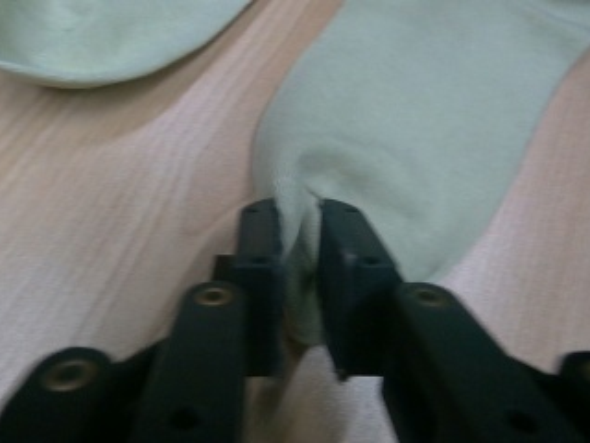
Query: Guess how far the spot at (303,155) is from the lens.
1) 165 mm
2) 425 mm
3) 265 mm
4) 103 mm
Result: 4
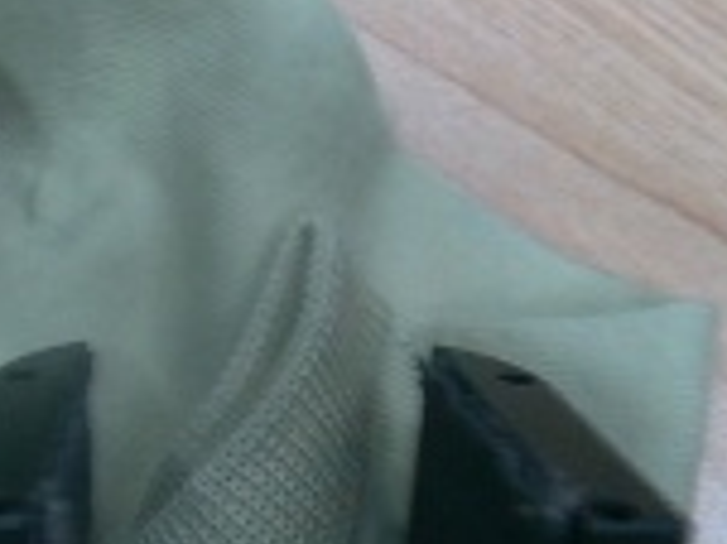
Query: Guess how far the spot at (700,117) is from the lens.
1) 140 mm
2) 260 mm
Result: 1
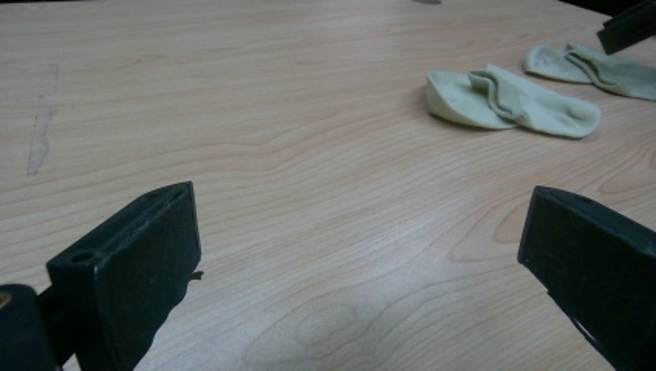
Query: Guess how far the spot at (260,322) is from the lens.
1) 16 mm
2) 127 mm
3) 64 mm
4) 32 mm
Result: 2
